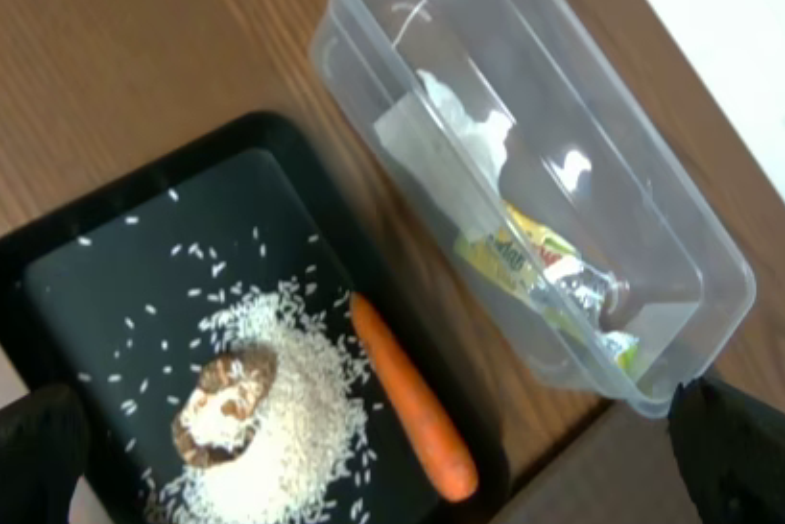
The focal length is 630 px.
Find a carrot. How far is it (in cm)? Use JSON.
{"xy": [438, 444], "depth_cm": 36.7}
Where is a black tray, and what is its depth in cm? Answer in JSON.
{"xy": [58, 286], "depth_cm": 34.0}
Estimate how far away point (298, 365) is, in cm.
37.0
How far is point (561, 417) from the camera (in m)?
0.433
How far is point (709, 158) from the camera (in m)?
0.559
